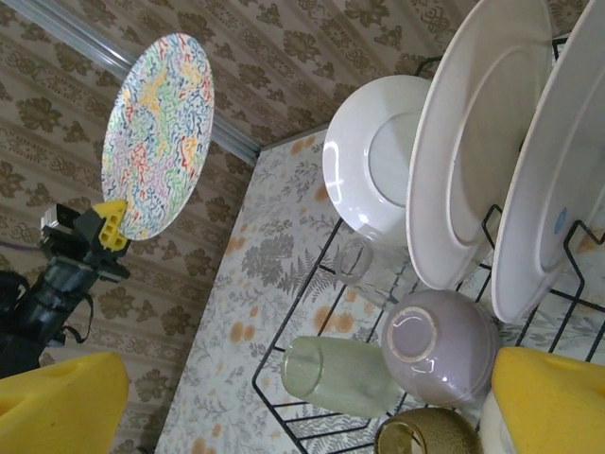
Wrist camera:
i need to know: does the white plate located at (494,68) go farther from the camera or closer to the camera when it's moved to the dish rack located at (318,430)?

Farther

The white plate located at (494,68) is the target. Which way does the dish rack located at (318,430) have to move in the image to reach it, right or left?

Right

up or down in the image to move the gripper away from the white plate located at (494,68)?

Down

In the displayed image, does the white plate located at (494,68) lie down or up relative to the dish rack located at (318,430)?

Up

